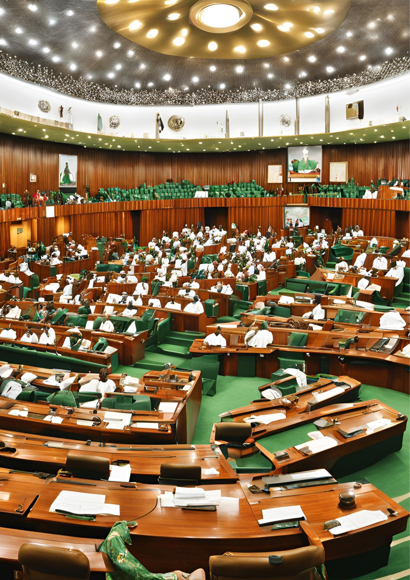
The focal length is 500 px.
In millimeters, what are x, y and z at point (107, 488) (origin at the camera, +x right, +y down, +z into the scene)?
(-876, 1778, 4445)

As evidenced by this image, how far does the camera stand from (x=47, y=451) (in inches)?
203

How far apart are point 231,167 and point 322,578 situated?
3011 cm

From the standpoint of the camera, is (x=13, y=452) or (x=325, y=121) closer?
(x=13, y=452)

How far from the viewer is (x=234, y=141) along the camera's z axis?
26.7 metres

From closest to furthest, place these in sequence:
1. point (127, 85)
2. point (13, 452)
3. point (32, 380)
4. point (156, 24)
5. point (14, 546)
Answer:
point (14, 546)
point (13, 452)
point (32, 380)
point (156, 24)
point (127, 85)

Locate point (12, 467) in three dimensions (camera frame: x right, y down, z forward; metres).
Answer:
(-1.95, 1.80, 5.03)

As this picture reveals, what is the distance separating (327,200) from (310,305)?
14.8 metres

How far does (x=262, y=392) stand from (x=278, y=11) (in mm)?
14176

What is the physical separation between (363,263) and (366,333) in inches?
351

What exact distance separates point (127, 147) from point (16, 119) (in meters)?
11.3

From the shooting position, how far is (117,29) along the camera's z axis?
58.1 ft

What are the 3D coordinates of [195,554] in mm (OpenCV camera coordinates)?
(-74, 2034, 3826)

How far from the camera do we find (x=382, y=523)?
4129mm

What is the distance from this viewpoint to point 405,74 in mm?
22125

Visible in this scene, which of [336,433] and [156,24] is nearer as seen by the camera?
[336,433]

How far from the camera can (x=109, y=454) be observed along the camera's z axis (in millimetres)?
5219

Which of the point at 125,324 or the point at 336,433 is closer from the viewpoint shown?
the point at 336,433

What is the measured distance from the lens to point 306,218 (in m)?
27.8

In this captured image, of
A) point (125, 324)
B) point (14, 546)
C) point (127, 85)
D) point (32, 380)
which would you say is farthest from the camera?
point (127, 85)

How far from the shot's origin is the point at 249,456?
20.5 ft

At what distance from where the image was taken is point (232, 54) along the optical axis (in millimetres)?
20891

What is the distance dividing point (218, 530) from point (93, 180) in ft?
88.1
